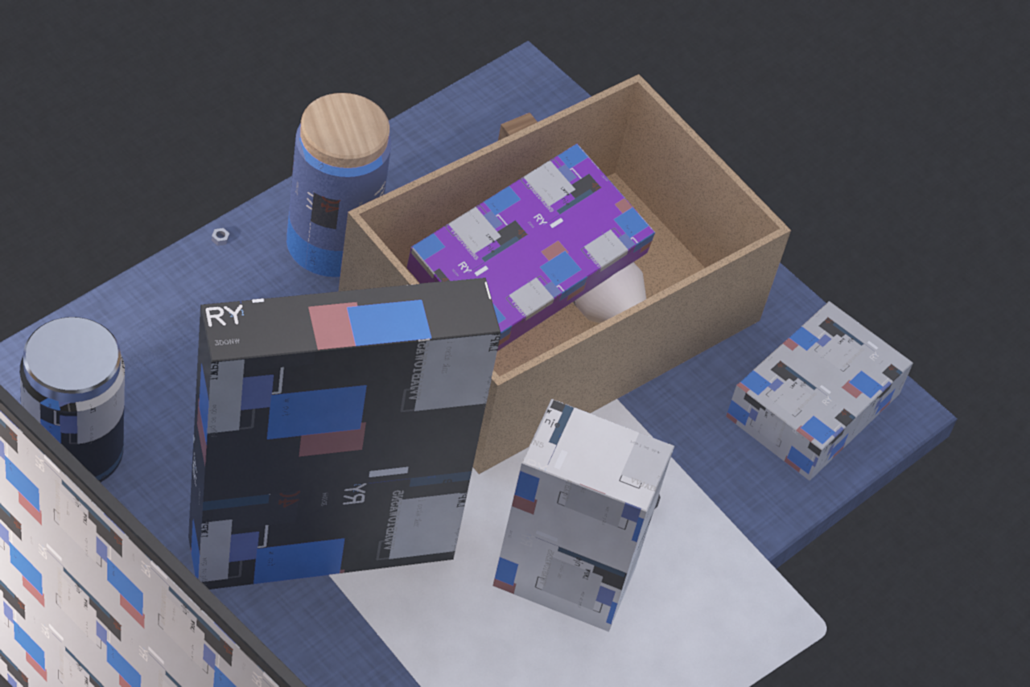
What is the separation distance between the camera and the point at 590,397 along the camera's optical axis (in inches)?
78.97

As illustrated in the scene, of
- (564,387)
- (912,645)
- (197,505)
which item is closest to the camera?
(197,505)

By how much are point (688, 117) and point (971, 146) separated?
36.6 cm

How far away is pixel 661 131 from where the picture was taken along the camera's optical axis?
6.893 feet

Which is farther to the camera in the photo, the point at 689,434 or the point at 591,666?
the point at 689,434

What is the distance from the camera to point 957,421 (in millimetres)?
2881

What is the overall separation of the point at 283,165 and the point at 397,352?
132.9 centimetres

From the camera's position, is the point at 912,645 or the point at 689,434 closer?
the point at 689,434

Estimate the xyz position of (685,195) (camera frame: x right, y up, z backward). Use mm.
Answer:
(145, 126, -2113)

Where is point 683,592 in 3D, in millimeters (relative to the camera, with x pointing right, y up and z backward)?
(131, -194, -1935)

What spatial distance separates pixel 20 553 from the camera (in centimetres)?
151.3

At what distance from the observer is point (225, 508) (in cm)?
179.4

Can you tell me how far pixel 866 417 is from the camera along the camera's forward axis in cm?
203.8

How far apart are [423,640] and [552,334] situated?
12.52 inches

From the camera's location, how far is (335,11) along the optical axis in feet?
10.34

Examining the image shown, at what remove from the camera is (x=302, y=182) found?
78.68 inches

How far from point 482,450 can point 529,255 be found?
0.17 m
